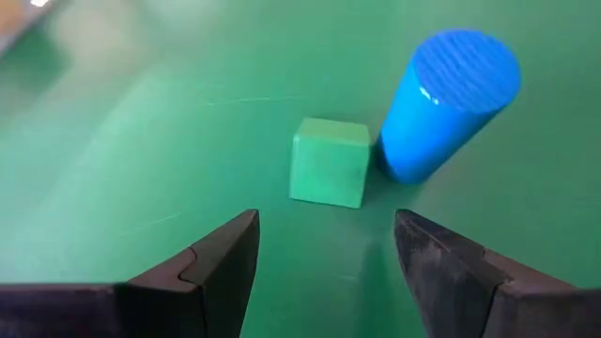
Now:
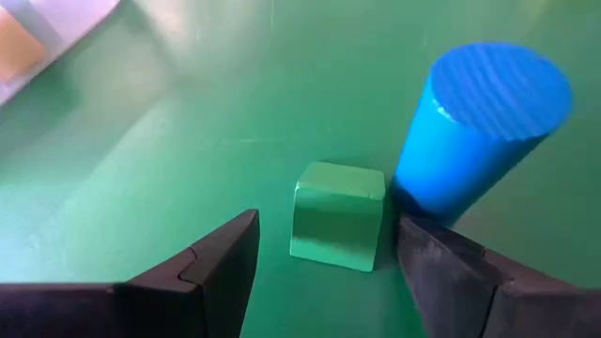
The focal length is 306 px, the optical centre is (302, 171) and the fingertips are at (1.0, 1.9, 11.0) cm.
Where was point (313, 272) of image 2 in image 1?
[309, 212]
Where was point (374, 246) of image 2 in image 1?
[361, 188]
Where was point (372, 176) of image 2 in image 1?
[359, 131]
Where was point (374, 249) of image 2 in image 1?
[361, 190]
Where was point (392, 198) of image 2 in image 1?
[376, 152]
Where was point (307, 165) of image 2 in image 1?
[302, 120]
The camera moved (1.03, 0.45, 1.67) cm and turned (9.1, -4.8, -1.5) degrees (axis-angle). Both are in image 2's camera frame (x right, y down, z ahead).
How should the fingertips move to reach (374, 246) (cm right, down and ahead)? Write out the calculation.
Match in image 1: (361, 188)
Lens distortion: small
With the camera's turn undone = (361, 188) rotated by (-9.1, 4.8, 1.5) degrees = (389, 240)
Shift in x = 389 − 374 = 15 px
Pixels from centre = 389 − 302 = 87 px
Depth = (focal length × move right − pixels from centre × move ahead) / shift = (306 × 1.03 − 87 × 1.67) / 15 = (315.18 − 145.29) / 15 = 169.89 / 15 = 11.3 cm
Right of the camera = (x − centre x) × depth / focal length = (374 − 302) × 11.3 / 306 = 2.7 cm
Down from the camera = (y − centre y) × depth / focal length = (246 − 171) × 11.3 / 306 = 2.8 cm
Offset = (right, down, depth) − fingertips = (2.7, 2.8, 11.3) − (1.0, 1.9, 11.0) = (1.7, 0.9, 0.3) cm
Would the fingertips close on that exact spot? yes
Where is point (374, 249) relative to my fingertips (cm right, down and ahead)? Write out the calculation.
Match in image 1: (361, 190)
Lens distortion: small
With the camera's turn undone = (361, 190) rotated by (-9.1, 4.8, 1.5) degrees = (389, 243)
Shift in x = 389 − 374 = 15 px
Pixels from centre = 389 − 302 = 87 px
Depth = (focal length × move right − pixels from centre × move ahead) / shift = (306 × 1.03 − 87 × 1.67) / 15 = (315.18 − 145.29) / 15 = 169.89 / 15 = 11.3 cm
Right of the camera = (x − centre x) × depth / focal length = (374 − 302) × 11.3 / 306 = 2.7 cm
Down from the camera = (y − centre y) × depth / focal length = (249 − 171) × 11.3 / 306 = 2.9 cm
Offset = (right, down, depth) − fingertips = (2.7, 2.9, 11.3) − (1.0, 1.9, 11.0) = (1.7, 1.0, 0.3) cm
Would the fingertips close on that exact spot? maybe
